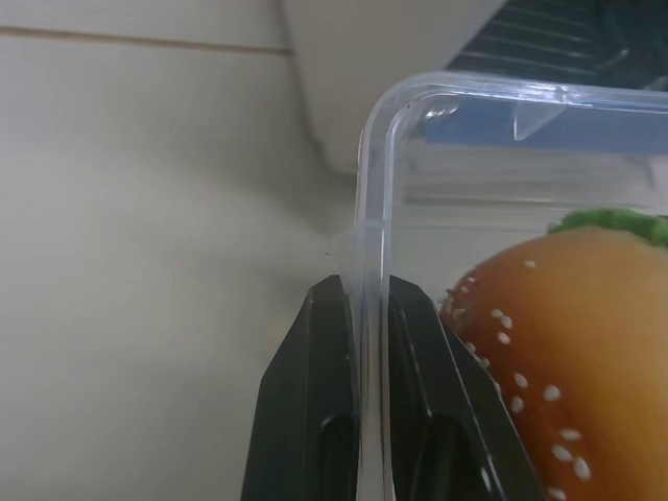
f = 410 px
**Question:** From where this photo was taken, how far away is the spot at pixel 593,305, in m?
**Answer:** The spot at pixel 593,305 is at a depth of 0.071 m.

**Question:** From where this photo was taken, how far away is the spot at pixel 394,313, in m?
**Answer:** The spot at pixel 394,313 is at a depth of 0.077 m.

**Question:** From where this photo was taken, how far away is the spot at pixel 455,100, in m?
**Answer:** The spot at pixel 455,100 is at a depth of 0.101 m.

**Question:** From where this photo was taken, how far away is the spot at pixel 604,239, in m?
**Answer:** The spot at pixel 604,239 is at a depth of 0.084 m.

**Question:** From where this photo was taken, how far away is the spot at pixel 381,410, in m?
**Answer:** The spot at pixel 381,410 is at a depth of 0.080 m.

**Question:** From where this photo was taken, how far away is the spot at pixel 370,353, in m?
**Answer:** The spot at pixel 370,353 is at a depth of 0.084 m.

